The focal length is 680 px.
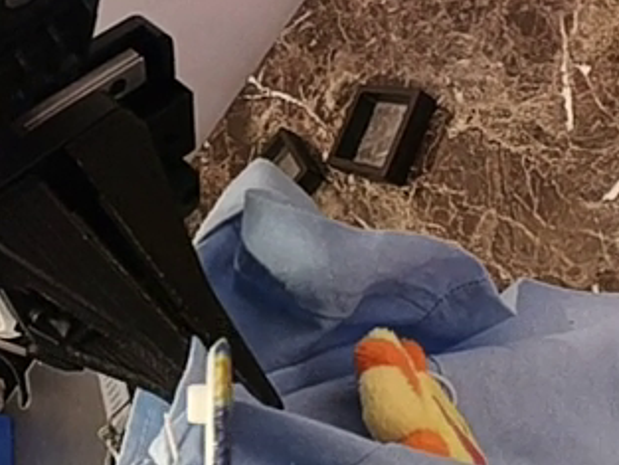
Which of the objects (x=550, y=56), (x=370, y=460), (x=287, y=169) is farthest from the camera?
(x=287, y=169)

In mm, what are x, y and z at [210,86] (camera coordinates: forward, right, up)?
(720, -107, 159)

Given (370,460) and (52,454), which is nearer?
(370,460)

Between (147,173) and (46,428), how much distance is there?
0.695 metres

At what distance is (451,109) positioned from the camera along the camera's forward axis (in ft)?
1.541

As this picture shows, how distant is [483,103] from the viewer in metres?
0.449

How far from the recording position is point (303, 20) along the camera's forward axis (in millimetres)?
657

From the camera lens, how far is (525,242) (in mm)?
389

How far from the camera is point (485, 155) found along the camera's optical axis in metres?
0.433

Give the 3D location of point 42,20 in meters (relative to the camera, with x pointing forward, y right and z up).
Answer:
(0.126, -0.054, 0.043)

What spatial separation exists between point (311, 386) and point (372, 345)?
0.025m

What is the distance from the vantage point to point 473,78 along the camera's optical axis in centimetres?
46.2

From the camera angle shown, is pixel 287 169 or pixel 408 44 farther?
pixel 287 169

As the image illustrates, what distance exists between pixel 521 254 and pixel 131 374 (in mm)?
280

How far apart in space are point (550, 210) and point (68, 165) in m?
0.306

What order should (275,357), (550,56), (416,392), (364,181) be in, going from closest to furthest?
(416,392) < (275,357) < (550,56) < (364,181)

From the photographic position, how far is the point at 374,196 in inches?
19.54

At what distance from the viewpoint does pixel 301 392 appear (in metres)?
0.173

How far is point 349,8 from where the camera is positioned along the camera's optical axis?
0.605 meters

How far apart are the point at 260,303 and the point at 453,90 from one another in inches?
13.28

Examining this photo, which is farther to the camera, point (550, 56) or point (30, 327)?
point (550, 56)

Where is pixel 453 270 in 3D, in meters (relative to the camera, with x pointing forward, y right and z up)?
(0.199, 0.043, -0.011)

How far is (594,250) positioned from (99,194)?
0.291m
